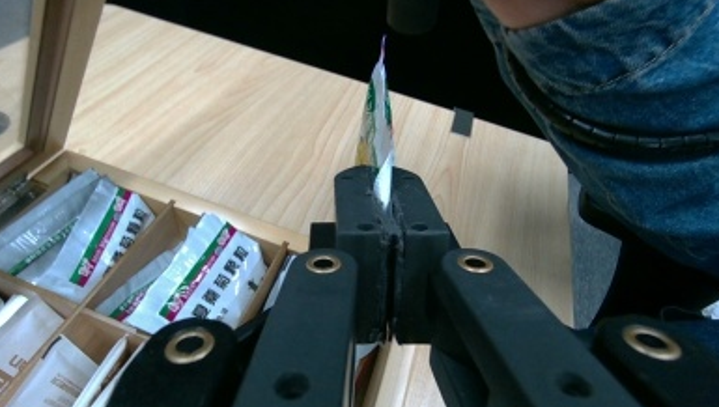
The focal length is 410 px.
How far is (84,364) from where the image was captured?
0.177m

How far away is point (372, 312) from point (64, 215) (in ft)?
0.657

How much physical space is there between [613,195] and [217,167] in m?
0.294

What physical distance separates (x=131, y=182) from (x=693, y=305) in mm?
441

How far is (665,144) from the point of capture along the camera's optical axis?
8.31 inches

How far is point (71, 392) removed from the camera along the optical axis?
170 millimetres

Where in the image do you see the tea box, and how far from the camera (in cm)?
(64,165), 22.8 cm

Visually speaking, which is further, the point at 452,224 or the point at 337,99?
the point at 337,99

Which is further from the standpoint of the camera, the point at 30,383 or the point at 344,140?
the point at 344,140

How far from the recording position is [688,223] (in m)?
0.243

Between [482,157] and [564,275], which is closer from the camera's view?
[564,275]

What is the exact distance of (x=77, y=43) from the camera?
0.540 ft

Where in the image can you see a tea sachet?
(380, 127)

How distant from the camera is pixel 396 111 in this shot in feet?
1.440

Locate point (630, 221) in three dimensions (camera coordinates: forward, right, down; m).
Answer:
(0.257, 0.168, 0.011)

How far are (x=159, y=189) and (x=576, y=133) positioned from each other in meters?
0.230

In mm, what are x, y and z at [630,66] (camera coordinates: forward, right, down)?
(182, 118, -60)

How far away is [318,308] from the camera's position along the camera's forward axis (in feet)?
0.217

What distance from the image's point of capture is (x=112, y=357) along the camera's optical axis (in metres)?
0.169
